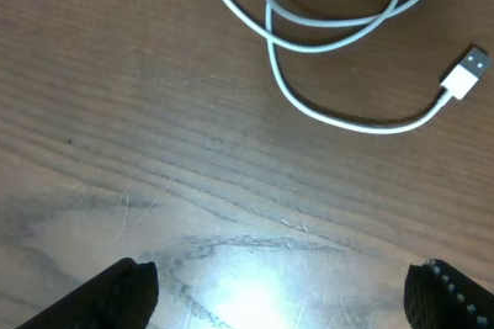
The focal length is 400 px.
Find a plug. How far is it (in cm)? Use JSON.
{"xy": [461, 79], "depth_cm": 21.0}
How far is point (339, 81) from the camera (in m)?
0.214
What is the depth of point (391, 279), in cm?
22.8
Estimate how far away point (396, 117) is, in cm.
21.7
